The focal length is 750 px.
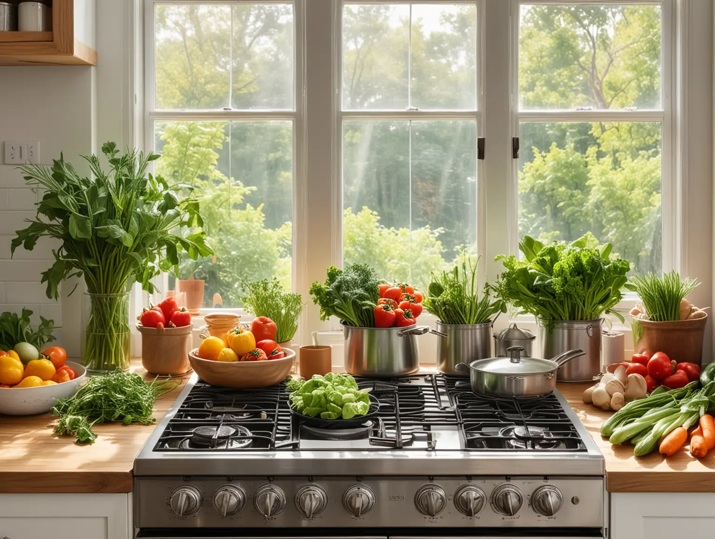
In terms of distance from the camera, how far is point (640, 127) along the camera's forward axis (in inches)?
114

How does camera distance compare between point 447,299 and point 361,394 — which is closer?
point 361,394

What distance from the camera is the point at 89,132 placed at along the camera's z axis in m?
2.84

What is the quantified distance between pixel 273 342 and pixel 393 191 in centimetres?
82

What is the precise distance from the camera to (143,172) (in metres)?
2.75

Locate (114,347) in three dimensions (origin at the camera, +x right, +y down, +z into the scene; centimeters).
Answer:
(-86, 28, 268)

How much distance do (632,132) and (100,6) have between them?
208cm

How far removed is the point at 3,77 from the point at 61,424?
142cm

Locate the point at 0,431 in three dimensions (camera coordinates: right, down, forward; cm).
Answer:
(-102, 46, 217)

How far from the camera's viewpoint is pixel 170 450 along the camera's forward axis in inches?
75.9

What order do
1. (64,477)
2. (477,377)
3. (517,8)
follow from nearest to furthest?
(64,477) < (477,377) < (517,8)

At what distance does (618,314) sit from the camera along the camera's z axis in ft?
8.86

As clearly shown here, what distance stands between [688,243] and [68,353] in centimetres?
238

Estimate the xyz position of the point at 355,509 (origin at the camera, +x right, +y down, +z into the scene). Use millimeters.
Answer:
(-4, 579, 1814)

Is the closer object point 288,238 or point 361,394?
point 361,394

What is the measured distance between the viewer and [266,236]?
9.79ft

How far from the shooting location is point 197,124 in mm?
2974

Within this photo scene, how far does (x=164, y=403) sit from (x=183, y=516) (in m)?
0.60

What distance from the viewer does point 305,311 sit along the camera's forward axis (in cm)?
295

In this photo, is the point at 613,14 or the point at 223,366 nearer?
the point at 223,366

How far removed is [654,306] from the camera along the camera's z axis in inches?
104

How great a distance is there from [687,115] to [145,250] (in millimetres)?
2053

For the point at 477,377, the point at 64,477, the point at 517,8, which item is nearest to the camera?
the point at 64,477
